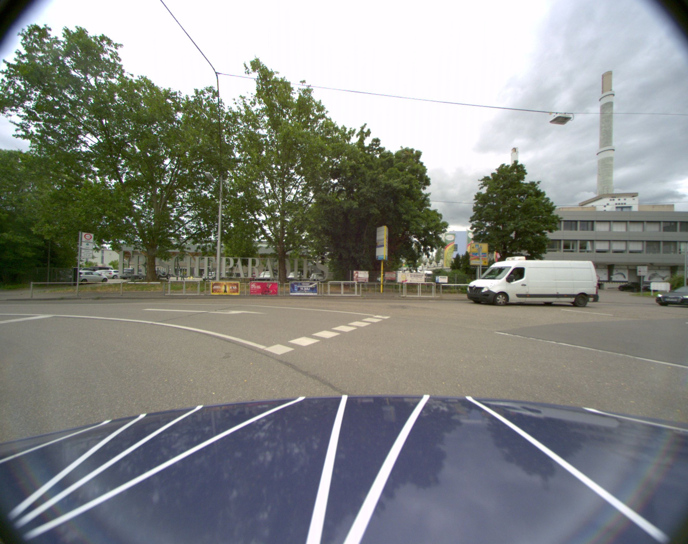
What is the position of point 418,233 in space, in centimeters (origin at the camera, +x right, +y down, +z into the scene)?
(546, -309, 1793)

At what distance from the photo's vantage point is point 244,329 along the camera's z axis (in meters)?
6.76

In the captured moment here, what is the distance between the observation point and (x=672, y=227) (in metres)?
38.6

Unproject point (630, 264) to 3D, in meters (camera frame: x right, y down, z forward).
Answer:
(48.32, -1.72, 41.01)

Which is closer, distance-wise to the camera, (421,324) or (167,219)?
(421,324)

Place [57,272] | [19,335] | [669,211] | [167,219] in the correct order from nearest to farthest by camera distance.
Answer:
[19,335], [167,219], [57,272], [669,211]

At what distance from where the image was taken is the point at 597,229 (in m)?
39.0

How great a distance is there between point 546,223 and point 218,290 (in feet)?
82.9

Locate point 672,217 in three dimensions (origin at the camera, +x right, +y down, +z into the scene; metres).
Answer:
(51.56, -9.02, 38.10)

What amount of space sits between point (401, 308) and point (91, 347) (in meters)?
9.94

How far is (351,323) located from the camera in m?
7.66

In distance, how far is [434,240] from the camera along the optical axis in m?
18.9

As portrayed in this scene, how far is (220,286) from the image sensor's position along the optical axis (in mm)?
15953

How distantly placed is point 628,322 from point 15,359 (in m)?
17.0

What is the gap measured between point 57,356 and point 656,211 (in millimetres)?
65258

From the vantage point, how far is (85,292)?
17.7 m

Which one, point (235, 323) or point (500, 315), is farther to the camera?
point (500, 315)

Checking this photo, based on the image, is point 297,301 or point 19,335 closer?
point 19,335

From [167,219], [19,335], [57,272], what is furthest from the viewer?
[57,272]

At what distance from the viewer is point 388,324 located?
297 inches

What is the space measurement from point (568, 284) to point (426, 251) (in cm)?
1117

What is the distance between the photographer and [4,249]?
877 inches

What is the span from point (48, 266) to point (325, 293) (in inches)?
1352
